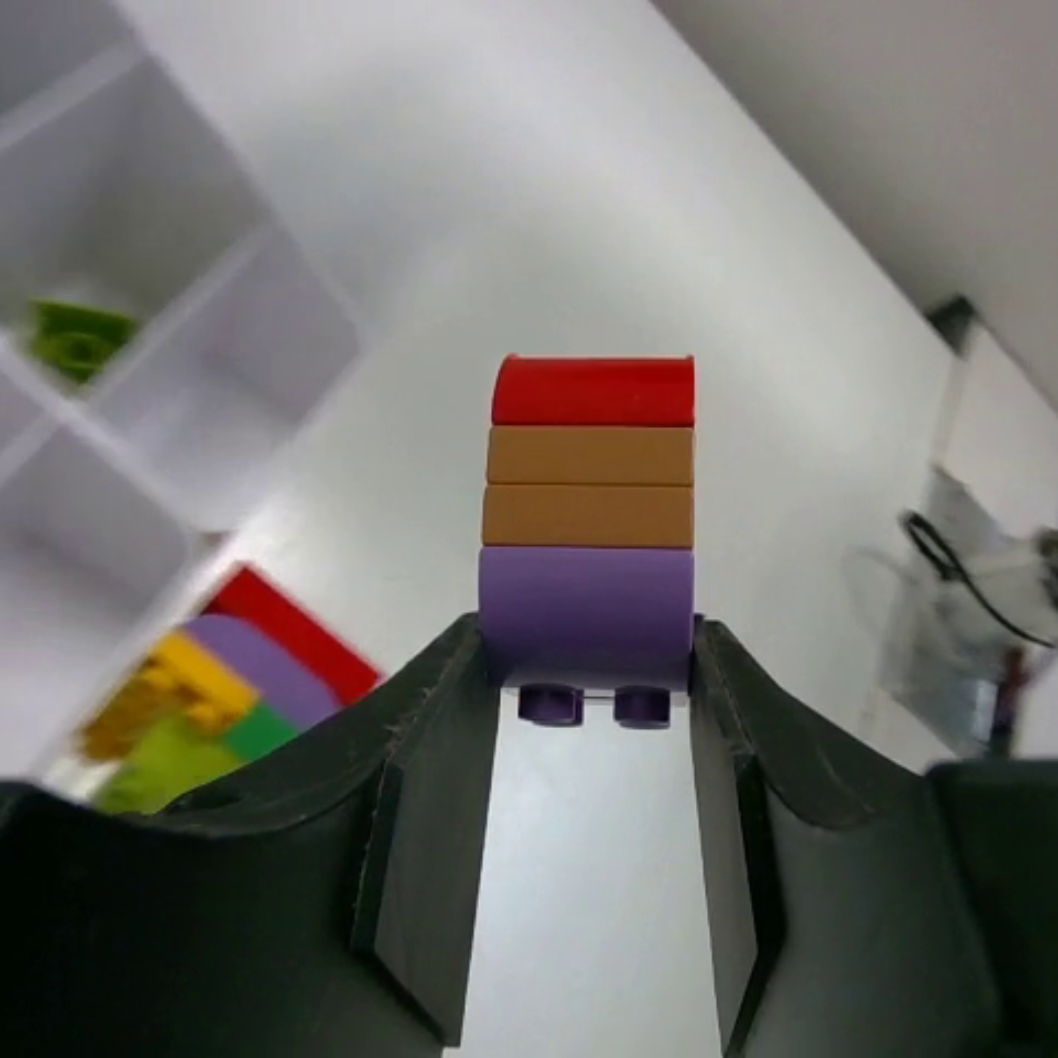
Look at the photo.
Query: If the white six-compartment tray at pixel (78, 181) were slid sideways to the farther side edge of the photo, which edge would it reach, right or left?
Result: right
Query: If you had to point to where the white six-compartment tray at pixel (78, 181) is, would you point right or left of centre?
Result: left
